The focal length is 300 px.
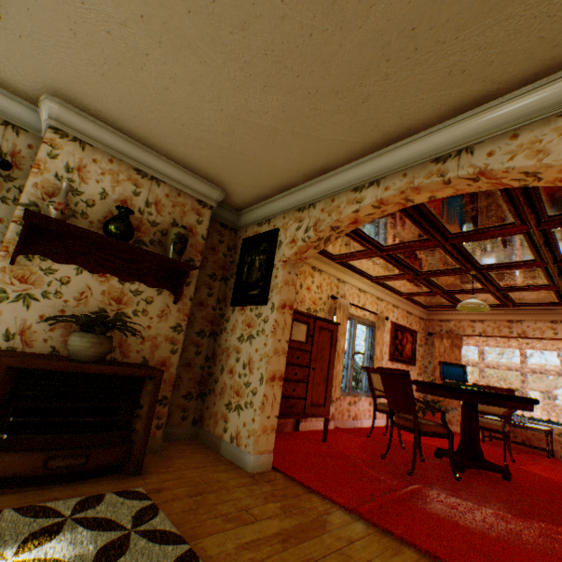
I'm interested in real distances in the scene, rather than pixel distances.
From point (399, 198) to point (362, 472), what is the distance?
3138mm

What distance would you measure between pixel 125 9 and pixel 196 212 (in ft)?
6.65

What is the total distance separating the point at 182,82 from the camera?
2.43 m

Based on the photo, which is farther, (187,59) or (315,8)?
(187,59)

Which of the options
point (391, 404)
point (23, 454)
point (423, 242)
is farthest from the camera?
point (423, 242)

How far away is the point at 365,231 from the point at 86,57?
3.67 meters

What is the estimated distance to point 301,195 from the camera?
11.8 ft

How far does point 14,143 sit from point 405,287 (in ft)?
22.9

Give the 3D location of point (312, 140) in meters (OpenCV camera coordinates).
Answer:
(0.30, -1.33, 2.85)

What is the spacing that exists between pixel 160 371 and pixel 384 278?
16.6ft

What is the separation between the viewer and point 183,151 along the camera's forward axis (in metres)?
3.30

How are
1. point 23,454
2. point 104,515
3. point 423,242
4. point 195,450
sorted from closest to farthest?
point 104,515
point 23,454
point 195,450
point 423,242

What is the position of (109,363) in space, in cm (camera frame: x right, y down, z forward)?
(-151, 73, 259)

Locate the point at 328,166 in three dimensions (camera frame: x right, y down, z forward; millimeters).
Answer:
(501, -1212, 3191)

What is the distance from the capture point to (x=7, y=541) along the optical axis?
1.53 m

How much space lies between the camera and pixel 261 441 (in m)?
3.15

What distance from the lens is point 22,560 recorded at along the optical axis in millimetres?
1418

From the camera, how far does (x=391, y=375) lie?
4.07 meters

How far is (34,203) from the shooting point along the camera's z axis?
267 cm

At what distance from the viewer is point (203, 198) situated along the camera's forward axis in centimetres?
381

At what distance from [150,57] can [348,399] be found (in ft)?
20.2

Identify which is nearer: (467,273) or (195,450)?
(195,450)

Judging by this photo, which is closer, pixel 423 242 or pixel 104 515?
pixel 104 515
